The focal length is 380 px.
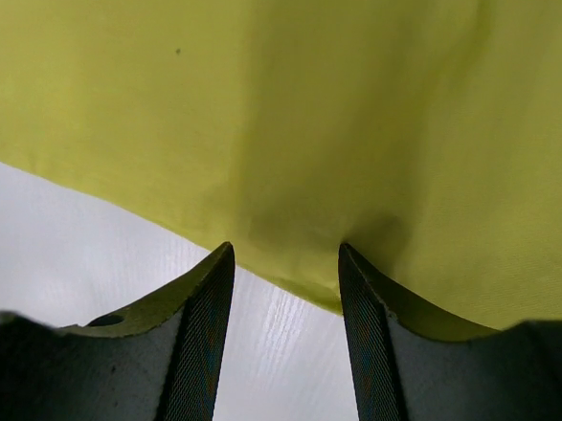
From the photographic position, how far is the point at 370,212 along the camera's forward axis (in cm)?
14.4

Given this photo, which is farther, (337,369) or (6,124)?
(337,369)

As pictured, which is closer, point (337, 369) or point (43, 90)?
point (43, 90)

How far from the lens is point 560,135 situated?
112mm

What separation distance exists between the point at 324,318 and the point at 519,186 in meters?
0.11

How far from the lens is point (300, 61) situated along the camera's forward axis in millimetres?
123

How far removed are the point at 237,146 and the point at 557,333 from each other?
125mm

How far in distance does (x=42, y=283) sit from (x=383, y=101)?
23.4cm

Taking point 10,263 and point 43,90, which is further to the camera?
point 10,263

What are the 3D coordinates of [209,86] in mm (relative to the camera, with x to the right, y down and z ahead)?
(-26, -45, 136)

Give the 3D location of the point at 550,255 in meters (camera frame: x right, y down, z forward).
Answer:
(0.097, 0.016, 0.131)

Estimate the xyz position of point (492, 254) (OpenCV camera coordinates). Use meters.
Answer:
(0.080, 0.017, 0.138)

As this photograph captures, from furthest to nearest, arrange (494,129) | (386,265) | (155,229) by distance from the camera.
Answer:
(155,229) > (386,265) > (494,129)

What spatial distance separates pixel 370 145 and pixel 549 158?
0.187ft

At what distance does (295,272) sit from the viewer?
6.59 inches

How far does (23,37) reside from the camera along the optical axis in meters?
0.15

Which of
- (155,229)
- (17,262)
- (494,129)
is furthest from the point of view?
(17,262)

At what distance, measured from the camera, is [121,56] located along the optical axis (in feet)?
0.46

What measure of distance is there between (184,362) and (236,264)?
0.10 meters

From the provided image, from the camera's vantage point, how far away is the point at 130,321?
0.07 metres

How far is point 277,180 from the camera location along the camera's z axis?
149 millimetres

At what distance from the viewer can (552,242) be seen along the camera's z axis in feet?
0.42

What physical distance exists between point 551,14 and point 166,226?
165 mm
